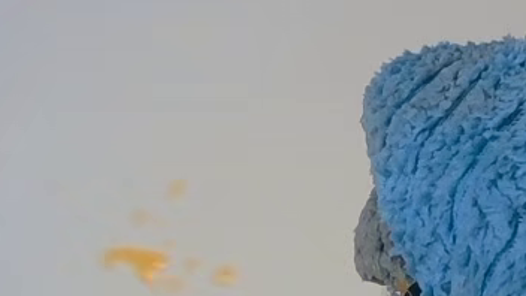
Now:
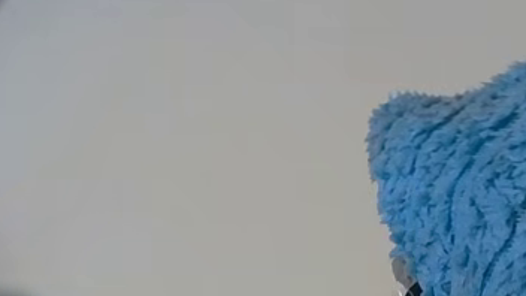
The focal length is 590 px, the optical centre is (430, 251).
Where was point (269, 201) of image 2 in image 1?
[130, 86]
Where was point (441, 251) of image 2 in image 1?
moved
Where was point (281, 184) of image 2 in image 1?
[139, 69]
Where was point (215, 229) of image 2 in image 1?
[86, 125]
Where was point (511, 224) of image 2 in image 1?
moved
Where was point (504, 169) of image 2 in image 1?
moved
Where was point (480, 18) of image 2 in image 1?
out of view
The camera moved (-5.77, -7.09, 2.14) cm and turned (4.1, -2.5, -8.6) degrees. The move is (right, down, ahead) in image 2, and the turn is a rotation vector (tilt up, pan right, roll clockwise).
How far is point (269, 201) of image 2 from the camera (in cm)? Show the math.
In image 1: (130, 86)
Lens distortion: small
With the camera's turn undone = (130, 86) rotated by (-4.1, 2.5, 8.6) degrees = (191, 94)
Shift in y = 94 - 201 = -107 px
Pixels from centre = 94 - 251 = -157 px
Depth = (focal length * move down - pixels from centre * move ahead) / shift = (590 * (-7.09) - (-157) * 2.14) / (-107) = (-4183.1 - (-335.98)) / (-107) = -3847.12 / (-107) = 36.0 cm
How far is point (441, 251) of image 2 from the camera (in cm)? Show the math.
In image 1: it moved, so can't triangulate
Depth by eye ~ 9.7 cm
